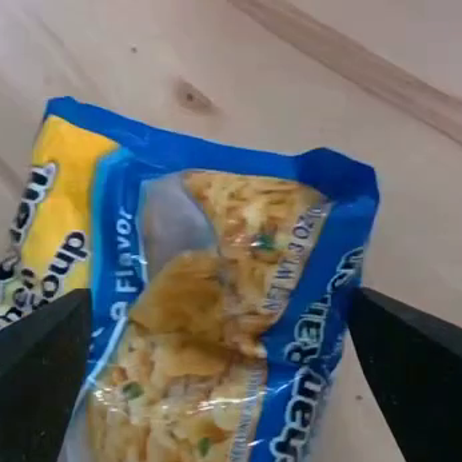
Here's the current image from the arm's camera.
wrist cam says up or down from the gripper axis for the blue-yellow Maruchan packet at <208, 234>? Answer: Up.
